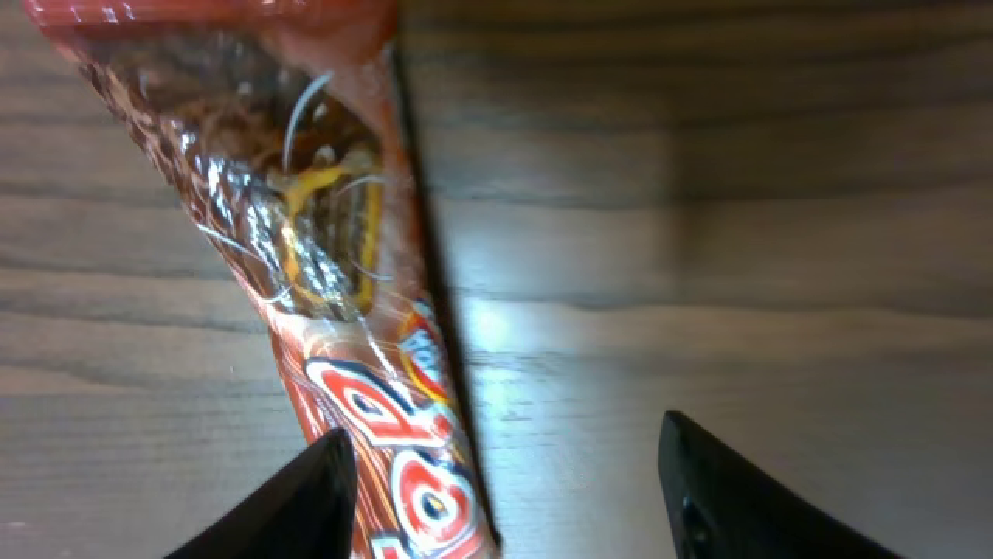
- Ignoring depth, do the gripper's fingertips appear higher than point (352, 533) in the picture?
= yes
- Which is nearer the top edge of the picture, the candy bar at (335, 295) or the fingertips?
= the candy bar at (335, 295)
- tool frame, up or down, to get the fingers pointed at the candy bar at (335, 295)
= up
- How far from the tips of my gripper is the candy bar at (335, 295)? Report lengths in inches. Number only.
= 2
